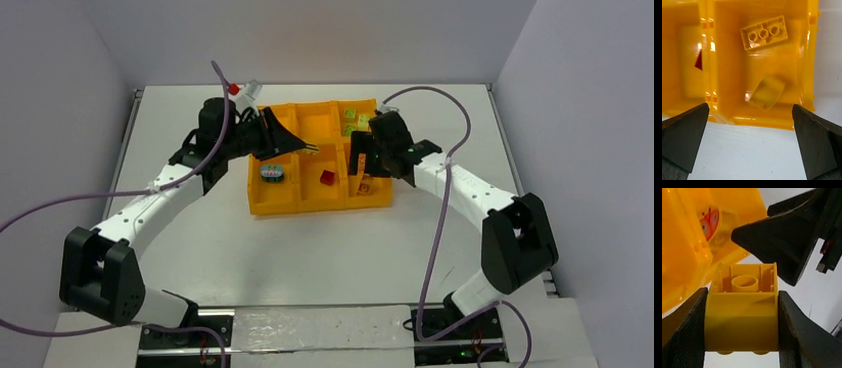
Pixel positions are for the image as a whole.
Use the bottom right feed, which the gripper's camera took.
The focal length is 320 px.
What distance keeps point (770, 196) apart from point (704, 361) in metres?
0.286

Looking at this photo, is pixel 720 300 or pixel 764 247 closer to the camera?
pixel 720 300

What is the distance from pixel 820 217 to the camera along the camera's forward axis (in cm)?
23.8

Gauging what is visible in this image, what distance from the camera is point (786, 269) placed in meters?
0.278

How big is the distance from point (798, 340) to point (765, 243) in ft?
0.652

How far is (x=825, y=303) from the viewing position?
0.653m

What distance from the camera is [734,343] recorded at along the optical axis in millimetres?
134

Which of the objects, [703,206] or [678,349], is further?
[703,206]

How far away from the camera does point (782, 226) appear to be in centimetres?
26.6

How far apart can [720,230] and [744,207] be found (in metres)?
0.049

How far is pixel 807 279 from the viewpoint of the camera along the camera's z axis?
23.85 inches

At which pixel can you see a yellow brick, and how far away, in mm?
(744,302), 137 mm

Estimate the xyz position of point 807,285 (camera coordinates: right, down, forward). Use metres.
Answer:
(0.107, 0.014, 0.605)

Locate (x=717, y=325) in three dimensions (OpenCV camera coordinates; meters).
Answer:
(-0.014, 0.020, 0.133)

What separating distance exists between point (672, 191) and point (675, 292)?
0.104 meters

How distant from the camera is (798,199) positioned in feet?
1.156

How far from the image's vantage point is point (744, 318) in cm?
13.2

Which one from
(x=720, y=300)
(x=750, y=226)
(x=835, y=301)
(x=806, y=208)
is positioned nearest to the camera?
(x=720, y=300)
